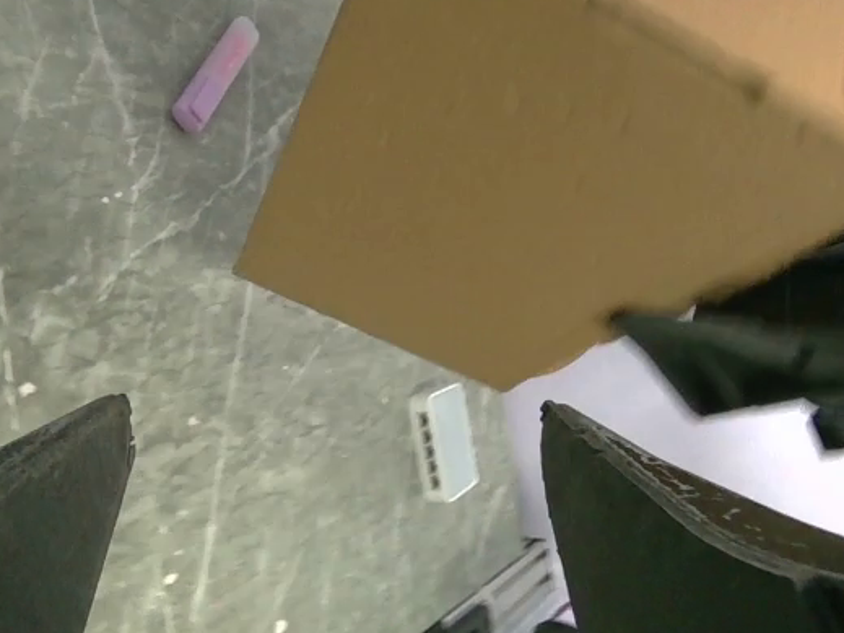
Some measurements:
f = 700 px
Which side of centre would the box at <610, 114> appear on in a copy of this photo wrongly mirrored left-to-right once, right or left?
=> Left.
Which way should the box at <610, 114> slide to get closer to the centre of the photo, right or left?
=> Left.
